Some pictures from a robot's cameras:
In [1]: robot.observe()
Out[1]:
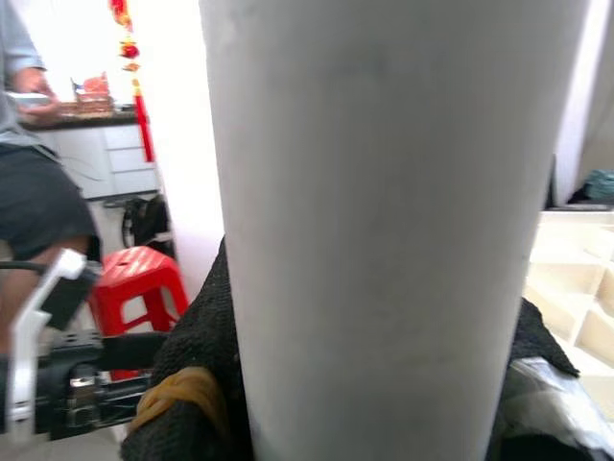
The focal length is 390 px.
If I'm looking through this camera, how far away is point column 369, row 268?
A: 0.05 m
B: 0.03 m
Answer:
A
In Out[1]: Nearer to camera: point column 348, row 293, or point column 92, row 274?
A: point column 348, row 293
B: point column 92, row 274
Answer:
A
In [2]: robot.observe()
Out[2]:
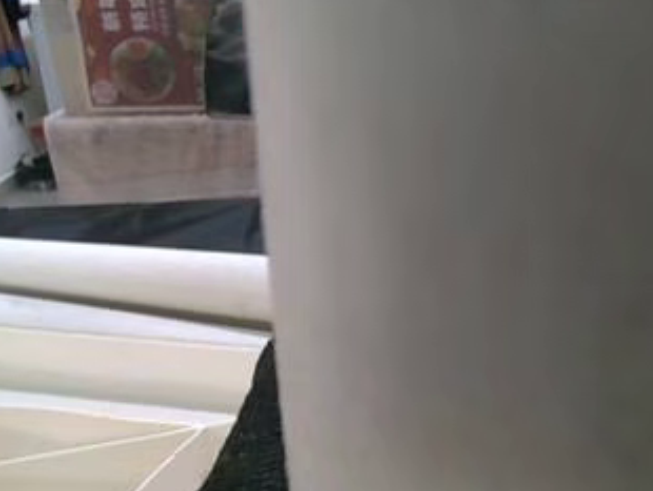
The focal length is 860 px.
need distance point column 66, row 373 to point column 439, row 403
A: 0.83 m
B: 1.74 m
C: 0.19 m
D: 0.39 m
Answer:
D
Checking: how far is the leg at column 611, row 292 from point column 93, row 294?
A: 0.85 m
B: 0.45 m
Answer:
B
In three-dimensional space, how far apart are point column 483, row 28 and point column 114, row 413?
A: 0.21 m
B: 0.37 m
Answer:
B
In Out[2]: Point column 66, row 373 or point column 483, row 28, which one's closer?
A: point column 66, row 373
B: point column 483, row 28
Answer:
B
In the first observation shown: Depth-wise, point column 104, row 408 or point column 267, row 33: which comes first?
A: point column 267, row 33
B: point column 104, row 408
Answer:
A
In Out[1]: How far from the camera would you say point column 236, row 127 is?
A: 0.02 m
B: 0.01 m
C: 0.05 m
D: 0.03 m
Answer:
C
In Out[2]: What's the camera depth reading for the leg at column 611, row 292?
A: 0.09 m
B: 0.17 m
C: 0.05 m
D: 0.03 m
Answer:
C
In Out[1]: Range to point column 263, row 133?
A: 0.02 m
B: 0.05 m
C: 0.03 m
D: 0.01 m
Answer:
B
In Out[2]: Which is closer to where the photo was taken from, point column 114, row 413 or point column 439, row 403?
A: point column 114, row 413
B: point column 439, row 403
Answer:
B
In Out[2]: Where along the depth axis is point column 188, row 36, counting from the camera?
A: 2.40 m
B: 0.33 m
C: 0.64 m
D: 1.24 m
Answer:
D
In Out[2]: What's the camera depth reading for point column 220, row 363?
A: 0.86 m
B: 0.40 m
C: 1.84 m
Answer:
B
